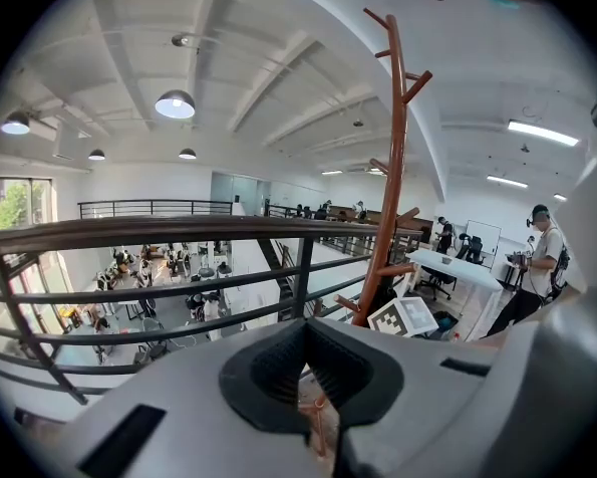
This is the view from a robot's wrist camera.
Between the point at (220, 209) and the point at (417, 167), the one lying at greater depth is the point at (220, 209).
Between the point at (168, 175) and the point at (367, 120), the one lying at greater depth is the point at (168, 175).
Between the point at (281, 120) and the point at (381, 319), the one lying at greater depth is the point at (281, 120).
In this image, the depth of the point at (255, 261) is roughly 13 feet.
Straight-line distance, the point at (281, 120) to the point at (255, 261): 15 feet.
distance from the point at (168, 175) to the point at (417, 167) is roughly 30 feet
The 3D distance between the point at (367, 120) and the point at (381, 319) comes to 16 feet.
